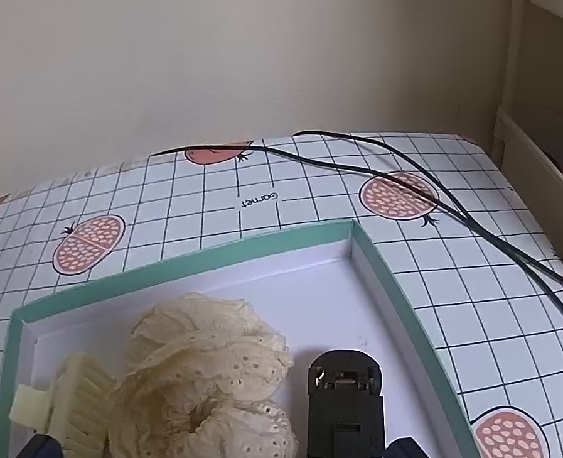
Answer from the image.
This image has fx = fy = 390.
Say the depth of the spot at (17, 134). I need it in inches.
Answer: ~15.7 in
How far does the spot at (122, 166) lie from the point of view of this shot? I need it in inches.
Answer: ~14.9 in
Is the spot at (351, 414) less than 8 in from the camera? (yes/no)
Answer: yes
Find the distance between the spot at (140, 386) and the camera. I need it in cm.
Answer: ~14.4 cm
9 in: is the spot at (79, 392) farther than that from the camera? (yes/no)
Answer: no
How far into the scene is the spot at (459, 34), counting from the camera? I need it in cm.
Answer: ~37.9 cm
